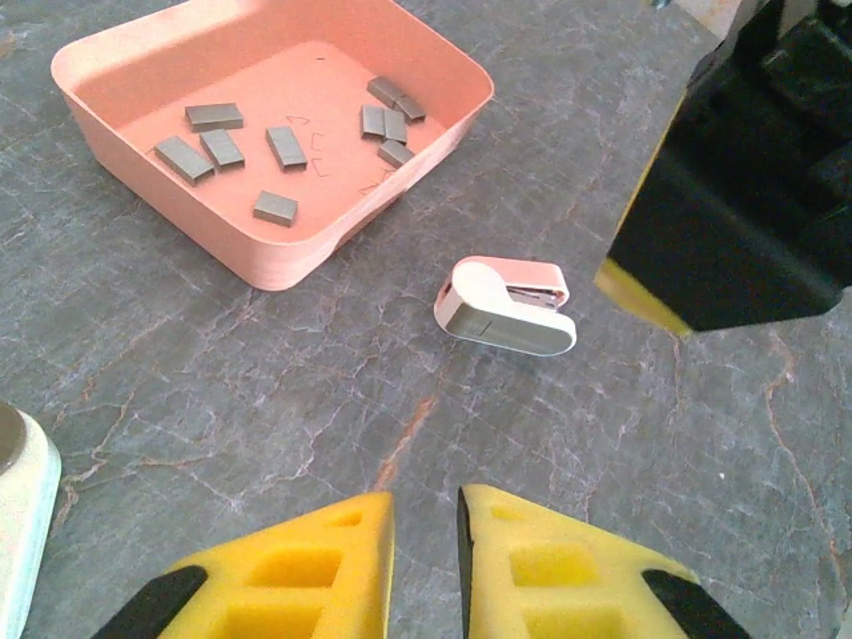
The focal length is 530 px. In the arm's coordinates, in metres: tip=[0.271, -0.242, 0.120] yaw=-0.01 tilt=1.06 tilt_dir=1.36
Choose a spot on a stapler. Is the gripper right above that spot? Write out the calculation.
Stapler: pixel (501, 302)
Spot straight below the gripper: (325, 582)
Gap right in the picture ≈ 0.059 m
Gap up in the picture ≈ 0.107 m
Picture right, in the arm's axes = (cos(yaw), sin(yaw)) = (cos(-0.01), sin(-0.01)) = (1.000, -0.010)
Picture up, in the arm's axes = (-sin(yaw), cos(yaw)) = (0.010, 1.000)
Move = gap right × picture right + gap up × picture up = 0.059 × (1.000, -0.010) + 0.107 × (0.010, 1.000) = (0.060, 0.106) m
New position = tip + move = (0.271, -0.242) + (0.060, 0.106) = (0.331, -0.136) m
Length of the move = √(0.060² + 0.106²) = 0.122 m
Lined up (within 0.02 m)? 0.122 ≥ 0.02, so no
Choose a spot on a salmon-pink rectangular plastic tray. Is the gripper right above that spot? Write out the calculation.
Salmon-pink rectangular plastic tray: pixel (294, 60)
Spot straight below the gripper: (325, 582)
Gap right in the picture ≈ -0.048 m
Gap up in the picture ≈ 0.278 m
Picture right, in the arm's axes = (cos(yaw), sin(yaw)) = (cos(-0.01), sin(-0.01)) = (1.000, -0.010)
Picture up, in the arm's axes = (-sin(yaw), cos(yaw)) = (0.010, 1.000)
Move = gap right × picture right + gap up × picture up = -0.048 × (1.000, -0.010) + 0.278 × (0.010, 1.000) = (-0.045, 0.278) m
New position = tip + move = (0.271, -0.242) + (-0.045, 0.278) = (0.226, 0.036) m
Length of the move = √((-0.045)² + 0.278²) = 0.282 m
Lined up (within 0.02 m)? 0.282 ≥ 0.02, so no
